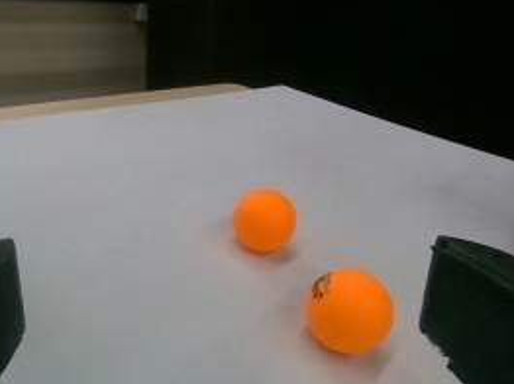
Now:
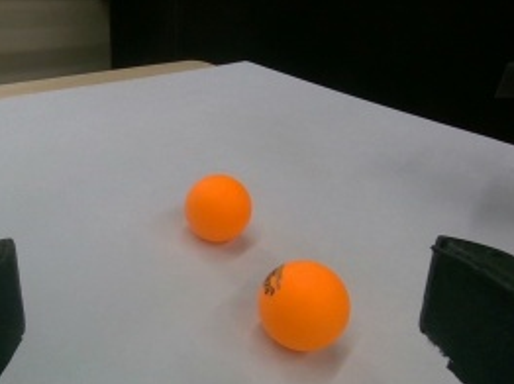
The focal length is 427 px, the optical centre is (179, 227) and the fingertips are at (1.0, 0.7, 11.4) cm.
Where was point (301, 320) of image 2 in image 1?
[348, 322]
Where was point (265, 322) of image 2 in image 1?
[312, 325]
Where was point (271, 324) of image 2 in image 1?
[318, 327]
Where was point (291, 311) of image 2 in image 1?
[338, 315]
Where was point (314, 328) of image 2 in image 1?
[360, 331]
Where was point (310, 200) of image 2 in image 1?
[351, 217]
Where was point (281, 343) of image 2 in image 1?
[327, 346]
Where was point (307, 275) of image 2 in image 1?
[353, 281]
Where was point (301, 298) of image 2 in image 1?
[348, 303]
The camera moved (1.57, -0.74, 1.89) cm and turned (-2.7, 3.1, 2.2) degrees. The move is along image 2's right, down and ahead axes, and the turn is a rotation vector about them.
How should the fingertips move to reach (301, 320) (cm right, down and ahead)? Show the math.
Same point in image 1: (348, 322)
Lens distortion: small
With the camera's turn undone = (348, 322) rotated by (2.7, -3.1, -2.2) degrees = (323, 294)
Parallax in y = 294 - 320 = -26 px
Pixels from centre = 294 - 227 = 67 px
Depth = (focal length × move down - pixels from centre × move ahead) / parallax = (427 × (-0.74) - 67 × 1.89) / (-26) = (-315.98 - 126.63) / (-26) = -442.61 / (-26) = 17.0 cm
Right of the camera = (x - centre x) × depth / focal length = (301 - 179) × 17.0 / 427 = 4.9 cm
Down from the camera = (y - centre y) × depth / focal length = (320 - 227) × 17.0 / 427 = 3.7 cm
From the fingertips = (right, down, depth) - fingertips = (4.9, 3.7, 17.0) - (1.0, 0.7, 11.4) = (3.9, 3.0, 5.6) cm
If I closed now, would that point be between the fingertips? no
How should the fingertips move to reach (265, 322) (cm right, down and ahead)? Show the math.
Same point in image 1: (312, 325)
Lens distortion: small
With the camera's turn undone = (312, 325) rotated by (2.7, -3.1, -2.2) degrees = (289, 298)
Parallax in x = 289 - 265 = 24 px
Pixels from centre = 289 - 179 = 110 px
Depth = (focal length × move right - pixels from centre × move ahead) / parallax = (427 × 1.57 - 110 × 1.89) / 24 = (670.39 - 207.9) / 24 = 462.49 / 24 = 19.3 cm
Right of the camera = (x - centre x) × depth / focal length = (265 - 179) × 19.3 / 427 = 3.9 cm
Down from the camera = (y - centre y) × depth / focal length = (322 - 227) × 19.3 / 427 = 4.3 cm
From the fingertips = (right, down, depth) - fingertips = (3.9, 4.3, 19.3) - (1.0, 0.7, 11.4) = (2.9, 3.6, 7.9) cm
If I closed now, would that point be between the fingertips? no
